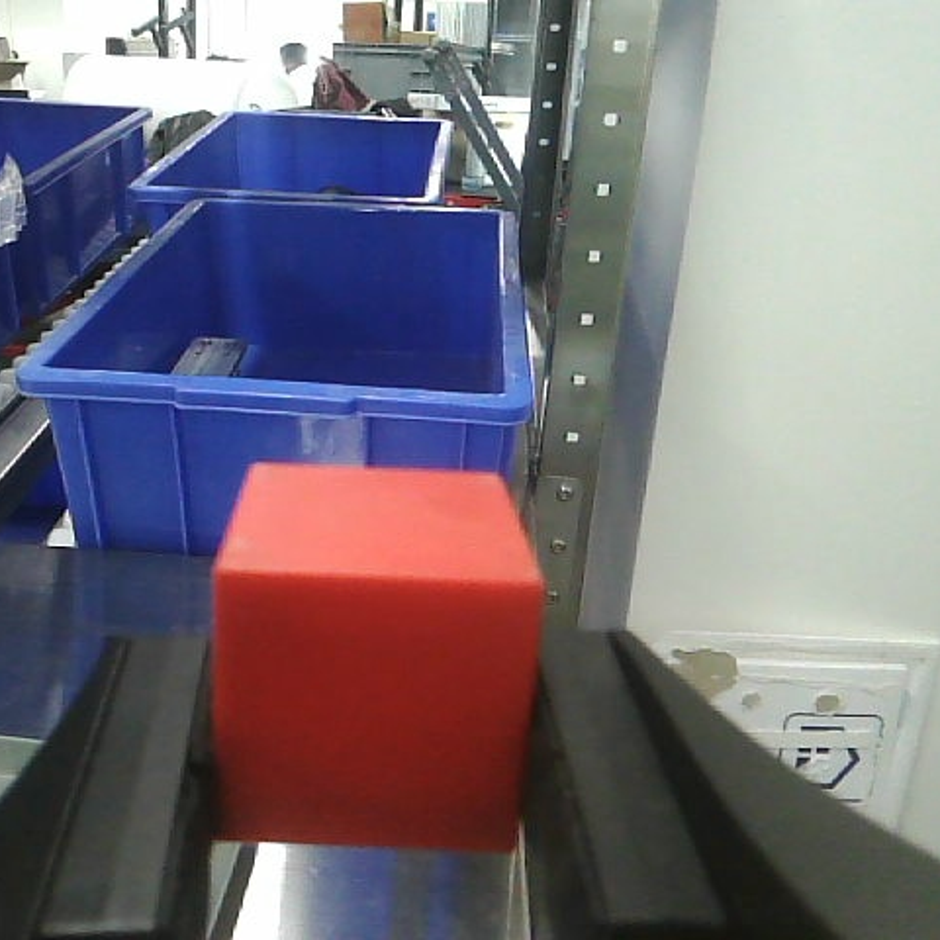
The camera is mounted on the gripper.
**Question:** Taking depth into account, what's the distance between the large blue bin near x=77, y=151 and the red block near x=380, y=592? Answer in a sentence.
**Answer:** In the real scene, the large blue bin near x=77, y=151 and the red block near x=380, y=592 are separated by 1219 mm, point to point.

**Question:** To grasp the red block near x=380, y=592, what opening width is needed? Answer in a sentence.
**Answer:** The width of the red block near x=380, y=592 is 32 mm.

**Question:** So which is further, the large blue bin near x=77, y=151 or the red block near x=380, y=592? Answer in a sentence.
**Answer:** Comparing how far the large blue bin near x=77, y=151 and the red block near x=380, y=592 are from the camera, the farther is the large blue bin.

